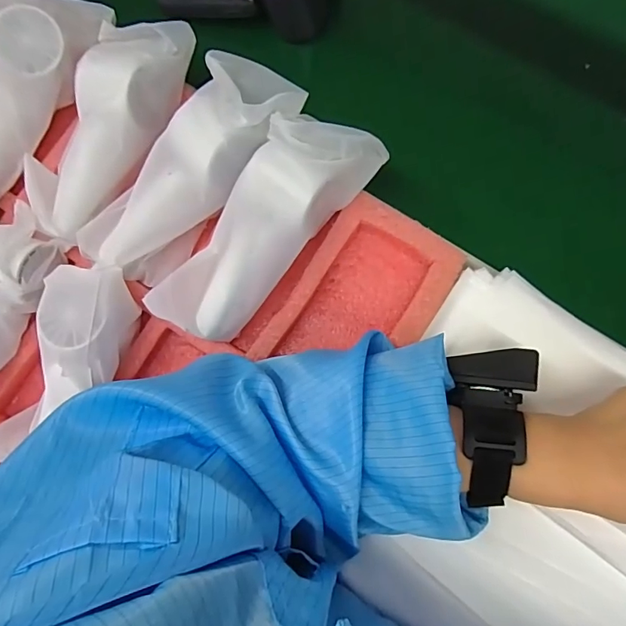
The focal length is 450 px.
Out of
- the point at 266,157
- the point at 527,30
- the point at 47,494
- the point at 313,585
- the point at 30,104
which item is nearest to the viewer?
the point at 313,585

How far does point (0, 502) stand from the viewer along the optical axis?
221mm

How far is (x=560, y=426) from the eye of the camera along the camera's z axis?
0.267m

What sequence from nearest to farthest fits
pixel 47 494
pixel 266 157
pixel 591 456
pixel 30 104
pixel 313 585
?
pixel 313 585 < pixel 47 494 < pixel 591 456 < pixel 266 157 < pixel 30 104

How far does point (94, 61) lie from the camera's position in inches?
13.65

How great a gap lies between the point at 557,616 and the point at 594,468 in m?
0.120

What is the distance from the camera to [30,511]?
0.730 feet

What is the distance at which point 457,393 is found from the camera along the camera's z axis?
30.2 cm

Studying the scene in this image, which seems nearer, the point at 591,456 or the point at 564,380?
the point at 591,456

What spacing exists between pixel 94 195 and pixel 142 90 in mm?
89

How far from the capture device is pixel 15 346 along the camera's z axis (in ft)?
1.177

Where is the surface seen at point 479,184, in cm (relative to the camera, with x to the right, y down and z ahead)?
(14.8, -11.4, 40.3)

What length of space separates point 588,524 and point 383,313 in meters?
0.202

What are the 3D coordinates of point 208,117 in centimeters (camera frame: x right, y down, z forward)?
(-7.5, -13.9, 32.3)

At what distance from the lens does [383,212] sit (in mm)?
355

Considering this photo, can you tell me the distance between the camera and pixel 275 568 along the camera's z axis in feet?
0.659

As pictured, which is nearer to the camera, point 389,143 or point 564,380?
point 564,380

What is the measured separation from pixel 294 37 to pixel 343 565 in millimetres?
436

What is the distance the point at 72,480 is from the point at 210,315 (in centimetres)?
14.0

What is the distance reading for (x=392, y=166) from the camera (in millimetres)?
413

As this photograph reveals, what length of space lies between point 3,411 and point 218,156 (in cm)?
27.2

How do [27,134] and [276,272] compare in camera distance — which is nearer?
[276,272]

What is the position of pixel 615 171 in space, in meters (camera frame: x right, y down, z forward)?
(0.252, -0.117, 0.377)
